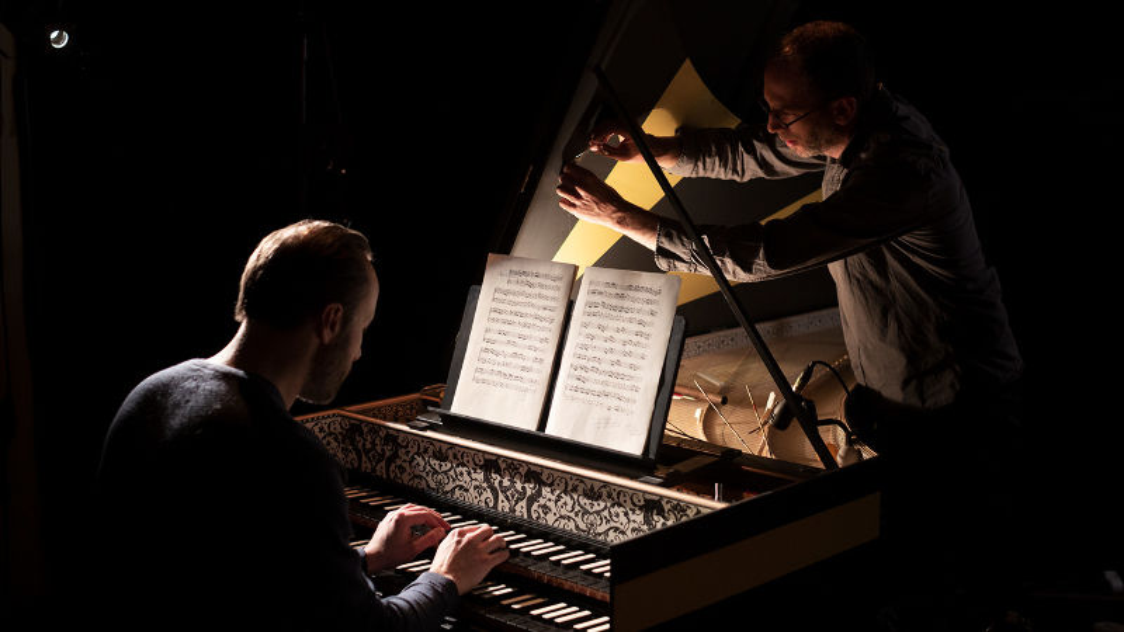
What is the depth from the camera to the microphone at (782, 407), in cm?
206.4
